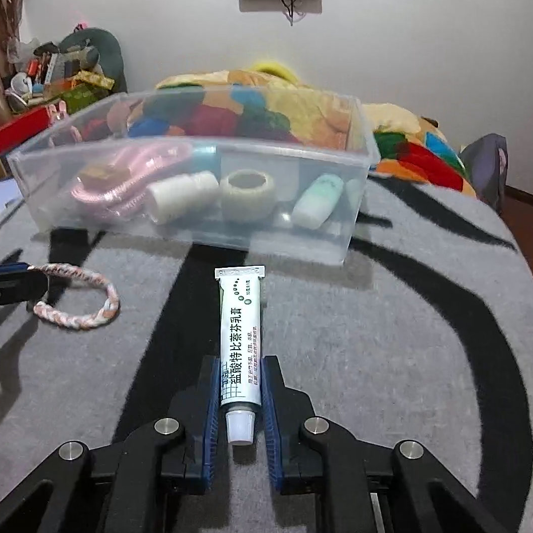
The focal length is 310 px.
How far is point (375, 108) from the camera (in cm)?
68.0
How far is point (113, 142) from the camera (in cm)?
15.7
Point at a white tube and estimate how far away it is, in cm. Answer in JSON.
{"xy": [240, 309], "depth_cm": 13.4}
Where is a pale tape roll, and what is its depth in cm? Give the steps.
Position in the image: (246, 191)
Edge pixels: (220, 195), (276, 195)
Apparent size = 276 − 220 = 56 px
True size ≈ 3.1 cm
Depth = focal length × true size / apparent size = 310 × 3.1 / 56 = 17.2 cm
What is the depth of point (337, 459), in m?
0.063
